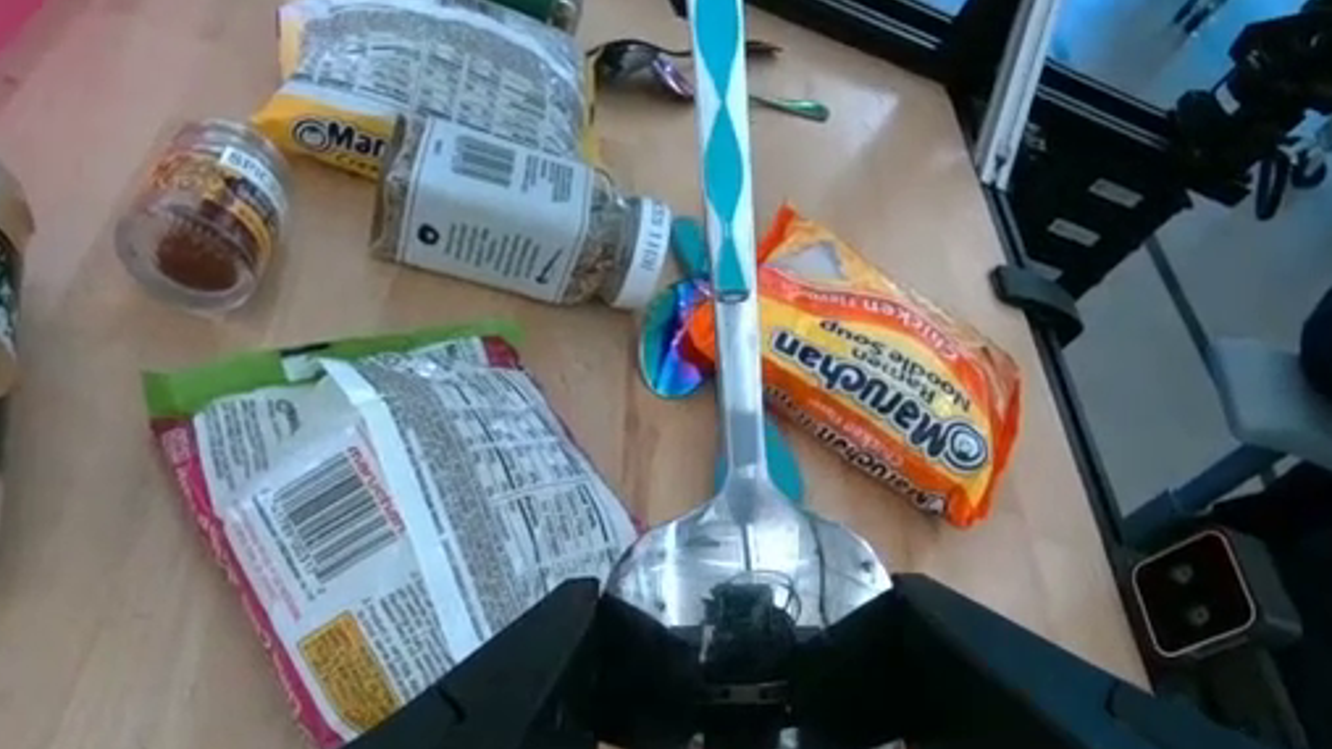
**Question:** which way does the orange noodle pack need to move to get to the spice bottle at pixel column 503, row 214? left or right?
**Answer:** Left.

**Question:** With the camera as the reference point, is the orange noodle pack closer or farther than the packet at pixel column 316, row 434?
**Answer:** Farther.

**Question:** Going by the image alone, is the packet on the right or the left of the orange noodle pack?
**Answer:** Left.

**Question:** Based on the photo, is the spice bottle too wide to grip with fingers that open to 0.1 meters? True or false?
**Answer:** False.

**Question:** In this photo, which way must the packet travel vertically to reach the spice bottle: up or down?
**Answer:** Up.

